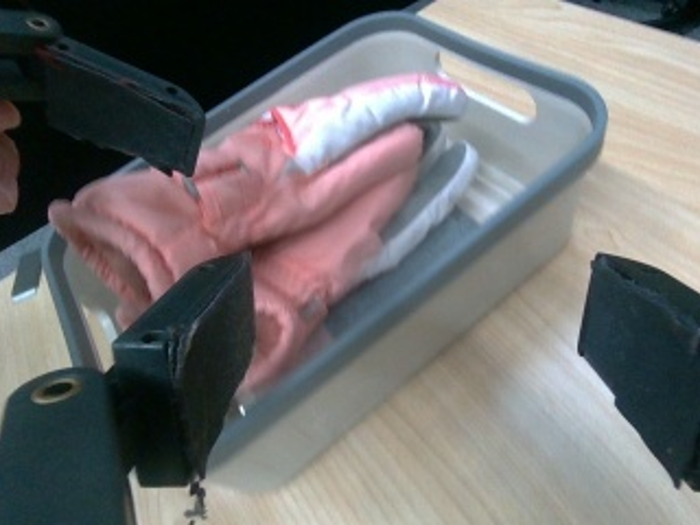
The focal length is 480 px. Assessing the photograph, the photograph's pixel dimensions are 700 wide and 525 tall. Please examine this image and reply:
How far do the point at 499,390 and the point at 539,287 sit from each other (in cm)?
6.6

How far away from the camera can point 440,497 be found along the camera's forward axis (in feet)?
0.724

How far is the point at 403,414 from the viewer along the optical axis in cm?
24.9

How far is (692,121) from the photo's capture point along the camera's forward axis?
307 mm

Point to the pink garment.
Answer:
[270, 206]

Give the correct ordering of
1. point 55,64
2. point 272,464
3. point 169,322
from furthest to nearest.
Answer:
point 272,464, point 55,64, point 169,322

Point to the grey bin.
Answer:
(521, 235)

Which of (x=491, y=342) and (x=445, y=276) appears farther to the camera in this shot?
(x=491, y=342)

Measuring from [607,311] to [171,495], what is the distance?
253 millimetres

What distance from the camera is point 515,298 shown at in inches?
10.56

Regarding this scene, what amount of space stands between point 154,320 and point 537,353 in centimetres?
22.1

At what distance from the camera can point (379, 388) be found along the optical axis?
23.8 cm

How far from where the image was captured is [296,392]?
0.591 ft

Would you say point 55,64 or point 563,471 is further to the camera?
point 563,471

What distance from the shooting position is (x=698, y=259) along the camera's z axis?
251 mm

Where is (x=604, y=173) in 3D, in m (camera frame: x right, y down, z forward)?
(0.166, -0.058, 0.301)

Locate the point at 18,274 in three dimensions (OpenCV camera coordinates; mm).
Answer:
(-273, 10, 403)

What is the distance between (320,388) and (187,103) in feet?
0.373

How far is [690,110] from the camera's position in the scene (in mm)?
312
